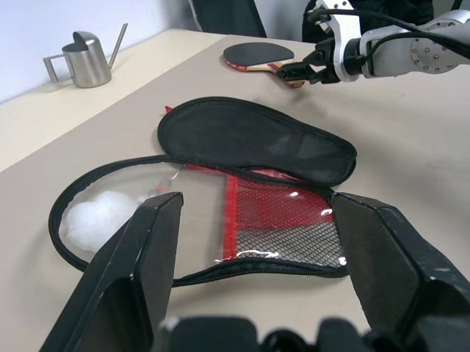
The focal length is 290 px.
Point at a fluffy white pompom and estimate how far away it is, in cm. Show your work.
Position in the image: (95, 220)
Opposite edges: (72, 242), (119, 193)
Span in pixels = √((119 - 72)² + (242 - 193)²) = 68 px
Actual span ≈ 5.6 cm
Distance = focal length · actual span / span in pixels = 290 · 5.6 / 68 = 23.9 cm
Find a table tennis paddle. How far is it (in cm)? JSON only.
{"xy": [245, 56], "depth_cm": 60.6}
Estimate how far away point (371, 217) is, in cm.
7.6
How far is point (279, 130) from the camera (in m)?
0.392
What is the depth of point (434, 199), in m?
0.297
